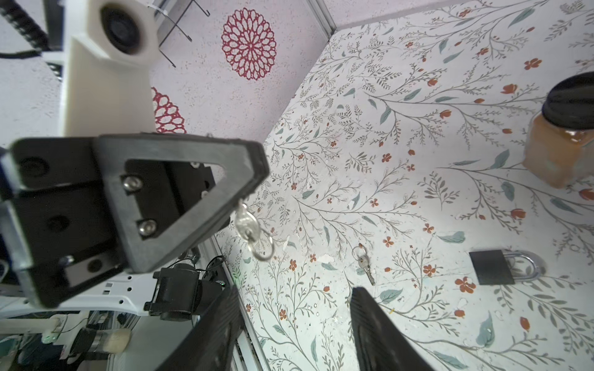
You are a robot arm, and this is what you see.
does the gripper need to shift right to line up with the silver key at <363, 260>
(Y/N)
Y

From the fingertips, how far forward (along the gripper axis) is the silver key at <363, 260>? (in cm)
16.4 cm

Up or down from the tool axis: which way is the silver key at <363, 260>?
down

